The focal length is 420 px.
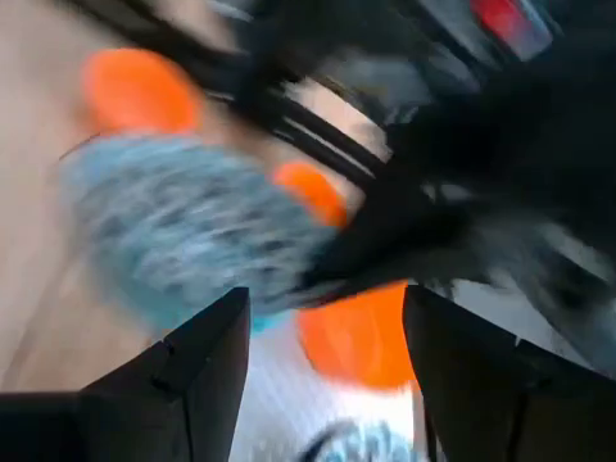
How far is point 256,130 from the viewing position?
2.026 feet

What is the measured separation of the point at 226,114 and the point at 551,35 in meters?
0.505

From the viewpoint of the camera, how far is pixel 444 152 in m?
0.149

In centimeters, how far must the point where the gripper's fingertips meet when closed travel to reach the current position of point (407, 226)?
6.0

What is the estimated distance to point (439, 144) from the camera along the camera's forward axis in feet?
0.493

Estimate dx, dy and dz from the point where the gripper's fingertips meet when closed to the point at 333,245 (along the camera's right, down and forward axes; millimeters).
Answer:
(4, -13, 63)

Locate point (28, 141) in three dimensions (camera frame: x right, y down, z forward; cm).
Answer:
(-28.5, -9.1, 40.6)

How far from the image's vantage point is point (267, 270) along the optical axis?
0.593 feet

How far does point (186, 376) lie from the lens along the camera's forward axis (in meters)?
0.060

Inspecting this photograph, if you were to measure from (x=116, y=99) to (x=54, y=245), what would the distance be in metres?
0.180

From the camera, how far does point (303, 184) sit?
0.585 meters

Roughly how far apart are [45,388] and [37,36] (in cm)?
39.1

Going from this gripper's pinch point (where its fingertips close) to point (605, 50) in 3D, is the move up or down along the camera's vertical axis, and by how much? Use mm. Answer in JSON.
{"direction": "up", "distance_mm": 74}

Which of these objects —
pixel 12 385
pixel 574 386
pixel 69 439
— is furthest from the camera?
pixel 12 385

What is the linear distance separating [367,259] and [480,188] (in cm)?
4.9

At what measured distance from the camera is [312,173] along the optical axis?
59.9cm

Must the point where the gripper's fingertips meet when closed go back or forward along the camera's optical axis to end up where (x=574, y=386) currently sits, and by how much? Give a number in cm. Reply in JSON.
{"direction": "back", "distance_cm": 5.1}

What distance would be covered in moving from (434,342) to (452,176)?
7.9 cm

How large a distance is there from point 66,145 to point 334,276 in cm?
38.9

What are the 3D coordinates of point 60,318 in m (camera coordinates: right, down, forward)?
(-0.222, 0.079, 0.359)

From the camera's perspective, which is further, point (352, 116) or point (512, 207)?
point (352, 116)

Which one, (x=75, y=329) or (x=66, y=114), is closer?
(x=75, y=329)

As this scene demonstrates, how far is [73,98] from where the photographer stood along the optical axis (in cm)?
45.7

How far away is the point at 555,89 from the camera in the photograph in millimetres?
134

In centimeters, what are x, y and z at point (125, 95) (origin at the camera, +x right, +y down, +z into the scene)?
(-21.9, -16.2, 48.3)

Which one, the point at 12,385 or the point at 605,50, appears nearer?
the point at 605,50

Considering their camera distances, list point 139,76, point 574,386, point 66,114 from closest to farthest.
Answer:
point 574,386
point 66,114
point 139,76
